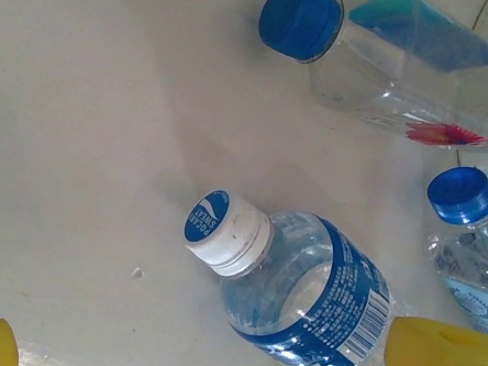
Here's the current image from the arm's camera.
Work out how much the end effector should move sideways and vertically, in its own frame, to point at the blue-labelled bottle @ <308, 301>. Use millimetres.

Right 42 millimetres, down 42 millimetres

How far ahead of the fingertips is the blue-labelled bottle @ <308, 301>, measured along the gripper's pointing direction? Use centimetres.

Approx. 6.0 centimetres

